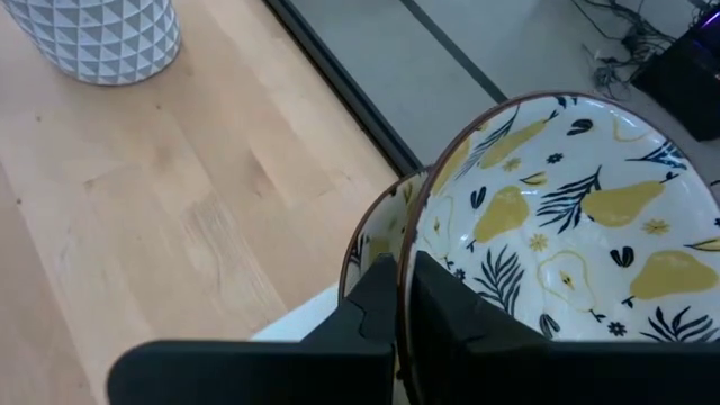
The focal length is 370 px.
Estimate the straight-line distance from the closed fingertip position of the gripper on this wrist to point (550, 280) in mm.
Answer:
92

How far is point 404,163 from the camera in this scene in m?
0.366

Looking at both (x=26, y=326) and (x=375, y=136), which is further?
(x=375, y=136)

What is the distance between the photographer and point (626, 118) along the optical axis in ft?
0.463

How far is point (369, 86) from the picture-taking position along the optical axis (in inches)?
60.63

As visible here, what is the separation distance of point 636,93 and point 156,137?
2.179 meters

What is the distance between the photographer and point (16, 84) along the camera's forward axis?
347 mm

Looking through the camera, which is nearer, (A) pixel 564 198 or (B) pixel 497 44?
(A) pixel 564 198

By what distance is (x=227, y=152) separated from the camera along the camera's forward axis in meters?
0.353

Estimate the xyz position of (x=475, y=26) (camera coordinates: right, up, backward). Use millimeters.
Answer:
(575, 898, -1833)

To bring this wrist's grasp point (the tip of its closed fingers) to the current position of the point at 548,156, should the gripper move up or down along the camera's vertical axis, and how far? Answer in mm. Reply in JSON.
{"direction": "up", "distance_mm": 38}

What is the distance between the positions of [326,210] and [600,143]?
0.776 ft

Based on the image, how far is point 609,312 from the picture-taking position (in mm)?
157

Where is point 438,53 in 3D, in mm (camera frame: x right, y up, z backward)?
(359, 705, -1703)

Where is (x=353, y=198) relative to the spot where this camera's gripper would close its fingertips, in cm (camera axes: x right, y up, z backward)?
(-1.8, 2.4, -24.5)

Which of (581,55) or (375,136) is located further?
(581,55)

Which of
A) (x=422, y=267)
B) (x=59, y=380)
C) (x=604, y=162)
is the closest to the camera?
(x=422, y=267)

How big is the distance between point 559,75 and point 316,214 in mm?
1854

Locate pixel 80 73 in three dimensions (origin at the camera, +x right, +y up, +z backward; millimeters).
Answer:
(-268, 124, -343)

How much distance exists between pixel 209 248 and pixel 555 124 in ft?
0.896

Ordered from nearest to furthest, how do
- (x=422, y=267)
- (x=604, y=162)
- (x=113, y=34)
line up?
(x=422, y=267), (x=604, y=162), (x=113, y=34)

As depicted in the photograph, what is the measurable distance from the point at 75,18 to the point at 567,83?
1.951 metres

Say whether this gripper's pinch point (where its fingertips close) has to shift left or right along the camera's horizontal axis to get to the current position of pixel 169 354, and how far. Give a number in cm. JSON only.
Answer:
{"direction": "left", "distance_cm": 2.9}

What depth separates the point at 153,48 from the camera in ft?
1.158

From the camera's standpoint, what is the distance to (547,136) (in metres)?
0.146

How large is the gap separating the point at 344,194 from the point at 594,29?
89.52 inches

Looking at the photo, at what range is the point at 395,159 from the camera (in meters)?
0.370
